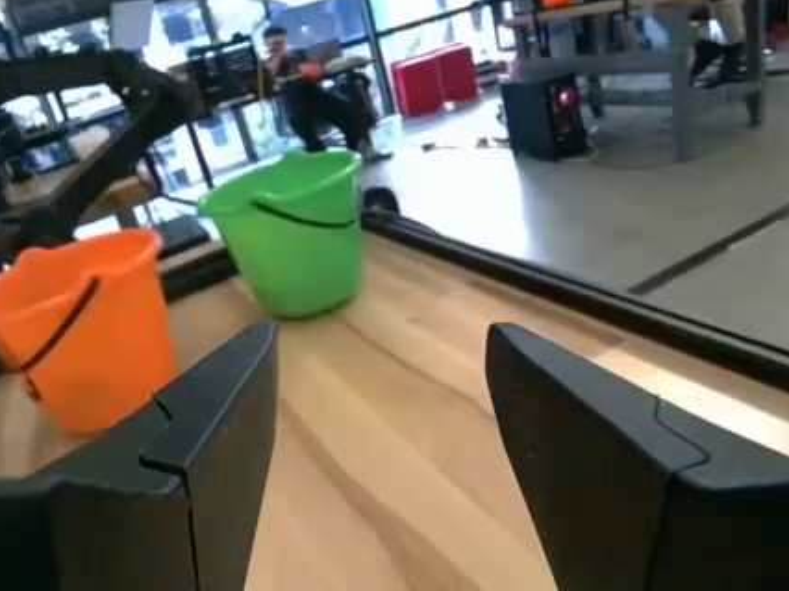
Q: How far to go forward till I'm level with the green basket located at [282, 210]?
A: 16.0 inches
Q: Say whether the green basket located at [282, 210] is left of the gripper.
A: Yes
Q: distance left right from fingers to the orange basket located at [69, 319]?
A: Left: 8.1 inches
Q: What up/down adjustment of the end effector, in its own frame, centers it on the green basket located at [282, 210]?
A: Down: 3.6 inches
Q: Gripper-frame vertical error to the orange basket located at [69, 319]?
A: Down: 5.4 inches
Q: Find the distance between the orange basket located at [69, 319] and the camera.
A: 16.8 inches
